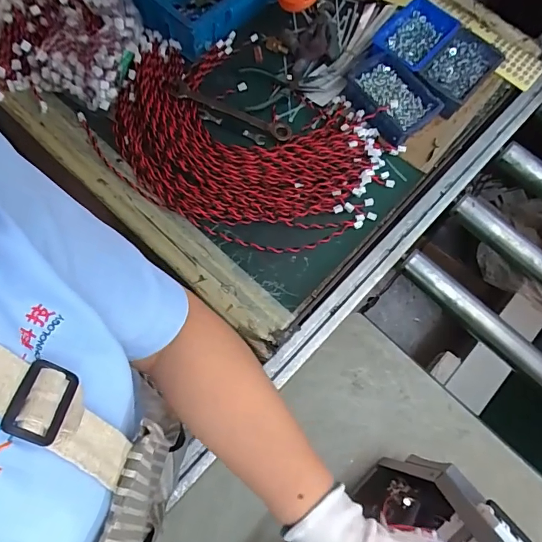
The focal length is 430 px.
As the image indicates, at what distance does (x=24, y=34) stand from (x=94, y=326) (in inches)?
28.68

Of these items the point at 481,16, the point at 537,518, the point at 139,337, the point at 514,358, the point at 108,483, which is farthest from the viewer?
the point at 481,16

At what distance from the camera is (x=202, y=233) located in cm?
66.3

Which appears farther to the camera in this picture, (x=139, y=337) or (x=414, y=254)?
(x=414, y=254)

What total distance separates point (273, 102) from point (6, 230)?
62.6 centimetres

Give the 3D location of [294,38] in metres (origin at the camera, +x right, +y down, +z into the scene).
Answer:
(0.044, -0.432, 0.796)

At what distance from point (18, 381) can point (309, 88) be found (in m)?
0.70

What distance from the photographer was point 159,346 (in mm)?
315

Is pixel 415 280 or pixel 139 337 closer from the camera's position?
pixel 139 337

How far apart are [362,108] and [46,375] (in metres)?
0.66

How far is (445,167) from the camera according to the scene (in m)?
0.75

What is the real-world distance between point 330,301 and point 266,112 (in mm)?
340

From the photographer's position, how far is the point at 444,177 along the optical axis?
29.56 inches

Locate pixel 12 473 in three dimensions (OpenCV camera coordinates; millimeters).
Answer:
(-121, 95, 201)

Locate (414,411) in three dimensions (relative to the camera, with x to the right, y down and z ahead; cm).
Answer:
(20.5, 20.2, 61.4)

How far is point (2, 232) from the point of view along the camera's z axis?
0.636ft

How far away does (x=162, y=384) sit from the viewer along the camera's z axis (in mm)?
325

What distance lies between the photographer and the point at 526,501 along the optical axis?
1.887ft

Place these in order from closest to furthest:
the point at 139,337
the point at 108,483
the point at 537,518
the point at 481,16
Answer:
the point at 108,483 < the point at 139,337 < the point at 537,518 < the point at 481,16

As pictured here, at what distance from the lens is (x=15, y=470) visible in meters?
0.20

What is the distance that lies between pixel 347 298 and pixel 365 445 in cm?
21.1

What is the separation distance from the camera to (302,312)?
63.6cm

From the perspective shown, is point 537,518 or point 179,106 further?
point 179,106
